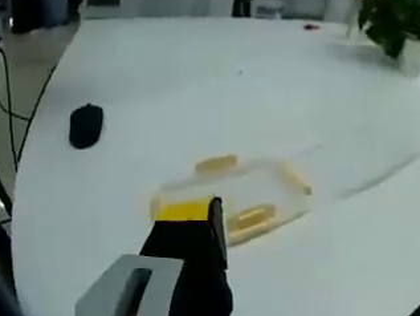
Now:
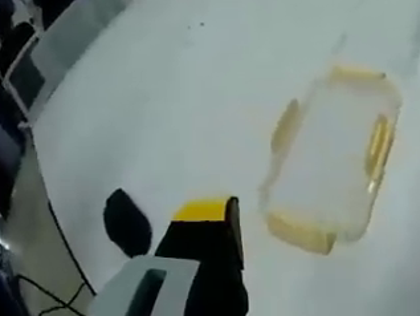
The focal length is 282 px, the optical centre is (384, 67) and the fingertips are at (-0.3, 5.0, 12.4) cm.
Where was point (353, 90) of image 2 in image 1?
[279, 182]
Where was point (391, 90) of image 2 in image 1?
[303, 203]
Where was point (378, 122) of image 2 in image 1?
[264, 207]
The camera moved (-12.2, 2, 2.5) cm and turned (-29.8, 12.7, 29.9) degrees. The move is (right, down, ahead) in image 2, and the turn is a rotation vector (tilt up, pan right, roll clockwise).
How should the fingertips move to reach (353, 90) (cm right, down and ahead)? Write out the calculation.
Same point in image 1: (279, 182)
Lens distortion: significant, but it mostly cancels in the depth
Corrected for the turn = (279, 182) rotated by (29.8, -12.7, -29.9) degrees = (255, 90)
Parallax in x = 255 - 353 = -98 px
Pixels from centre = 255 - 384 = -129 px
Depth = (focal length · move right - pixels from centre · move ahead) / parallax = (282 · (-12.2) - (-129) · 2.5) / (-98) = (-3440.4 - (-322.5)) / (-98) = -3117.9 / (-98) = 31.8 cm
Right of the camera = (x - centre x) · depth / focal length = (353 - 384) · 31.8 / 282 = -3.5 cm
Down from the camera = (y - centre y) · depth / focal length = (90 - 67) · 31.8 / 282 = 2.6 cm
From the fingertips = (right, down, depth) - fingertips = (-3.5, 2.6, 31.8) - (-0.3, 5.0, 12.4) = (-3.2, -2.4, 19.4) cm
Between the fingers? no
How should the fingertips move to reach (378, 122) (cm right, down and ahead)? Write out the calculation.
Same point in image 1: (264, 207)
Lens distortion: significant, but it mostly cancels in the depth
Corrected for the turn = (264, 207) rotated by (29.8, -12.7, -29.9) degrees = (258, 113)
Parallax in x = 258 - 378 = -120 px
Pixels from centre = 258 - 384 = -126 px
Depth = (focal length · move right - pixels from centre · move ahead) / parallax = (282 · (-12.2) - (-126) · 2.5) / (-120) = (-3440.4 - (-315)) / (-120) = -3125.4 / (-120) = 26.0 cm
Right of the camera = (x - centre x) · depth / focal length = (378 - 384) · 26.0 / 282 = -0.6 cm
Down from the camera = (y - centre y) · depth / focal length = (122 - 67) · 26.0 / 282 = 5.1 cm
From the fingertips = (right, down, depth) - fingertips = (-0.6, 5.1, 26.0) - (-0.3, 5.0, 12.4) = (-0.3, 0.1, 13.6) cm
Between the fingers? no
